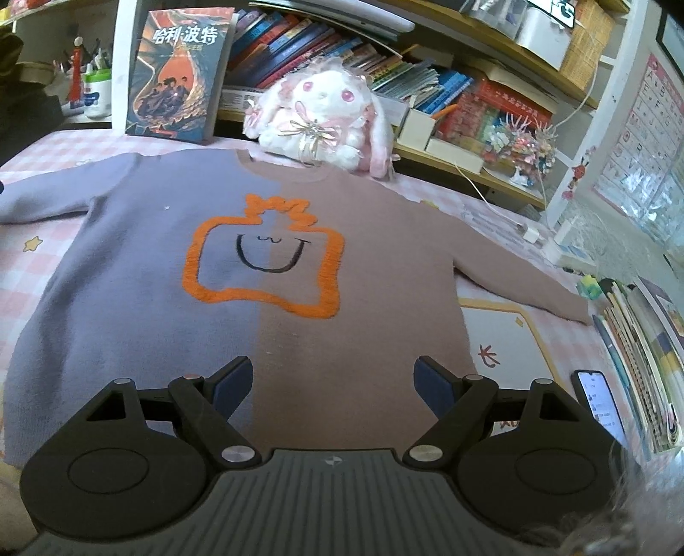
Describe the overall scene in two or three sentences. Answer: A cluttered desk with a pink-and-white checked cover holds clothing, books and other personal items. Shelves packed with books and decorations stand along the back, and a chart hangs on the wall at the right. Dark gripper parts fill the bottom of the view.
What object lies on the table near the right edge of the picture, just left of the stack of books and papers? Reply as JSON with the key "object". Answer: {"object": "smartphone"}
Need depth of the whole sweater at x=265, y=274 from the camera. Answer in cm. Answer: About 26.3 centimetres
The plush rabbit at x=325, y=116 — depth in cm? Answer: About 41.0 centimetres
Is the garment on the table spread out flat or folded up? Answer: It is spread out flat.
